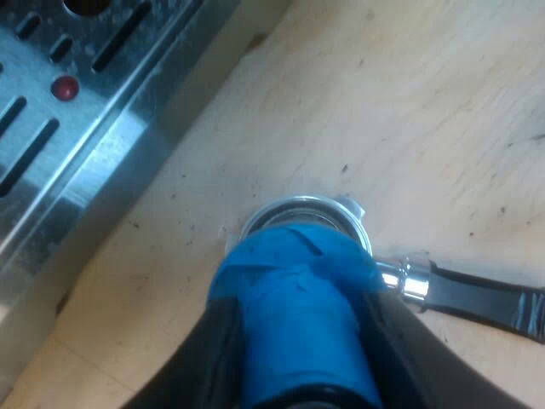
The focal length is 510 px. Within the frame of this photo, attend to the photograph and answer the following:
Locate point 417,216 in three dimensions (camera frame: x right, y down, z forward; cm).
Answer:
(7.0, -0.1, 26.3)

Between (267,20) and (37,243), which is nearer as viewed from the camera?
(37,243)

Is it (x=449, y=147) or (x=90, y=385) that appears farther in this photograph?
(x=449, y=147)

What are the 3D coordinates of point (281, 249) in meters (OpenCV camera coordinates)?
(0.001, 0.008, 0.128)

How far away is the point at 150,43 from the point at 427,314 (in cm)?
17.8

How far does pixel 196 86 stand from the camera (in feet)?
0.734

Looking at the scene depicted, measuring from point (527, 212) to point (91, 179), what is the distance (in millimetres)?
212

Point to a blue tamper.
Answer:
(297, 299)

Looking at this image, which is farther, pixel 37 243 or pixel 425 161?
pixel 425 161

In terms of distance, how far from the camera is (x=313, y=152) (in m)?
0.263

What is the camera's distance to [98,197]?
8.06 inches

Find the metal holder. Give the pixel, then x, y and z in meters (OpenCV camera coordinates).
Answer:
(302, 206), at (0.010, -0.005, 0.228)

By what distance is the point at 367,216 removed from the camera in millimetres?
261

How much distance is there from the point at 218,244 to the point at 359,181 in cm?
7.8

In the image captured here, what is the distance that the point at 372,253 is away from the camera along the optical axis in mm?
259

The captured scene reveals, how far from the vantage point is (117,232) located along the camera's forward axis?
250mm

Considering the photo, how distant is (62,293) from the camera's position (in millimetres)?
229

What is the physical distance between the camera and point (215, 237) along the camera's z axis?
0.832ft
